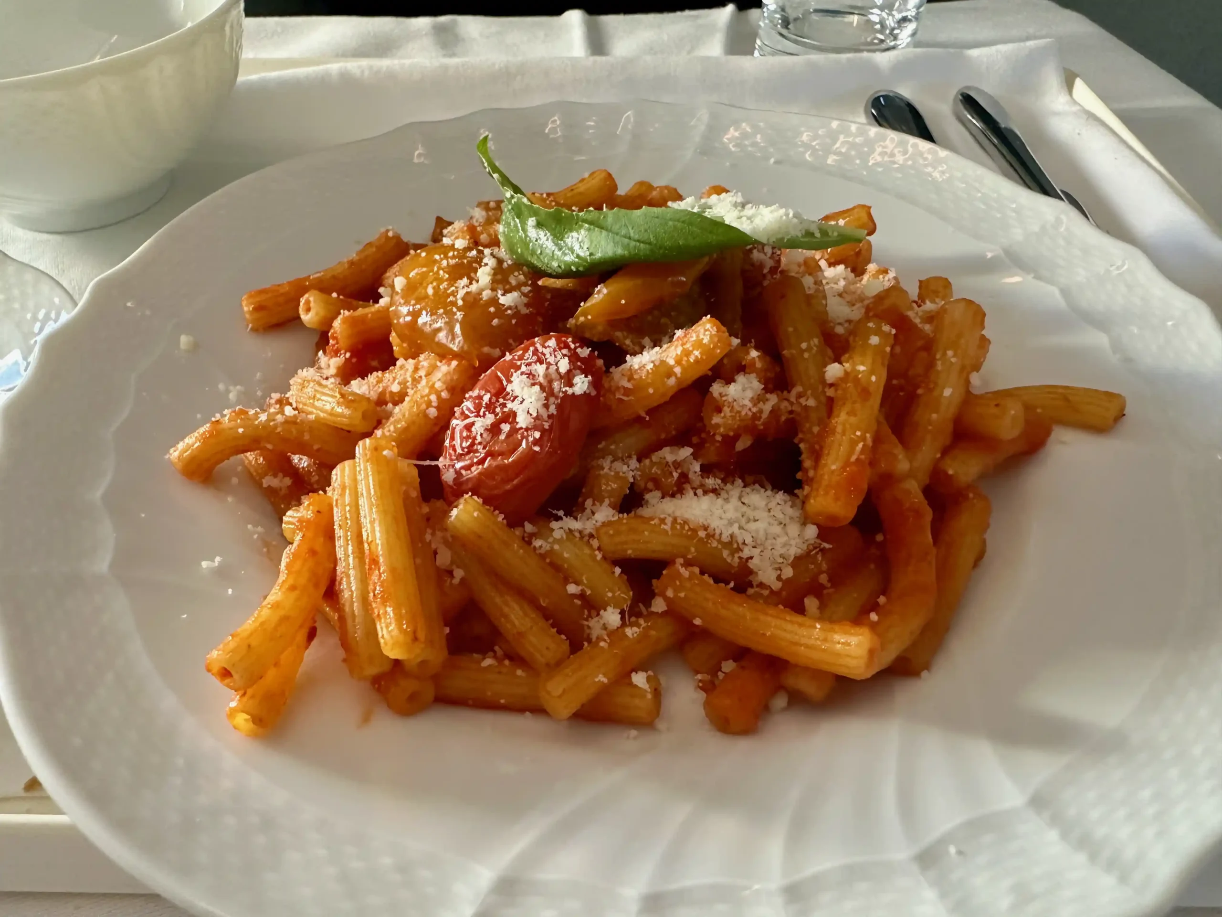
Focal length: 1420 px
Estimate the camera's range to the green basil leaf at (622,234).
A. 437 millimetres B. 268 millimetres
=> B.
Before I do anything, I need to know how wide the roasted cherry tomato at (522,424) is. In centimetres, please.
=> 2.3 centimetres
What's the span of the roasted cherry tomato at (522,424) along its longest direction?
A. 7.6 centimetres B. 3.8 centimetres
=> B.
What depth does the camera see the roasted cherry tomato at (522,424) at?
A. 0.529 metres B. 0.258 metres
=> B.
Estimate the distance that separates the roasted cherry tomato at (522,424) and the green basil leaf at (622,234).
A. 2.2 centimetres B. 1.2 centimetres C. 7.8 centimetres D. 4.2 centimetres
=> D.
